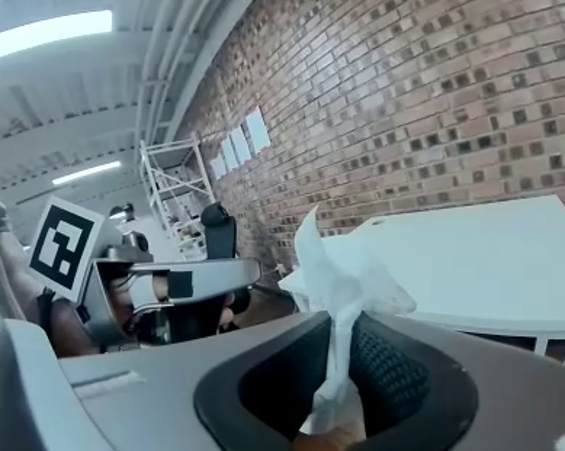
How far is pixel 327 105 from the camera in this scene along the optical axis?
98.2 cm

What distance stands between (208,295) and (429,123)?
882mm

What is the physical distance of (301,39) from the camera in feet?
3.108

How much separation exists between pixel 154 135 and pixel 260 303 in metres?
3.183

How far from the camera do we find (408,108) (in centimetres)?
68.4

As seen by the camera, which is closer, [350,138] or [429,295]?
[429,295]

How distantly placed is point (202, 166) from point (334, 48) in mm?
2009

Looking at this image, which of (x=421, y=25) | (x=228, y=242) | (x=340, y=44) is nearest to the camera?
(x=421, y=25)

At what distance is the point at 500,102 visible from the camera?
0.417 m

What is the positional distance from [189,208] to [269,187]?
5.746ft

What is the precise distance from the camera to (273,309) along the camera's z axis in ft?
6.580

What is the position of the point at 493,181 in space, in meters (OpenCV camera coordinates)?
(0.733, -0.145, 0.533)

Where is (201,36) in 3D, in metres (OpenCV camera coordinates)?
(-0.900, -1.776, 1.716)

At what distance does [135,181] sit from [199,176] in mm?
1228

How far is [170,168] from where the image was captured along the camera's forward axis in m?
3.000

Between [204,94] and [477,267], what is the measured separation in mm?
2510

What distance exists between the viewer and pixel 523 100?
0.353 m

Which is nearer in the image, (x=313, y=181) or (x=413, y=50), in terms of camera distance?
(x=413, y=50)

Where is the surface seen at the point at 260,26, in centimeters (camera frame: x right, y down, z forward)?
(-21.8, -127.9, 113.5)

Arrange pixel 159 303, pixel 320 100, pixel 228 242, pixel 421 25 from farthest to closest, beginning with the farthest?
pixel 228 242
pixel 320 100
pixel 421 25
pixel 159 303

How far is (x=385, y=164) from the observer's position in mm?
861

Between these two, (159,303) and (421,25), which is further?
(421,25)

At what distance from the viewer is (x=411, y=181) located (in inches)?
31.20
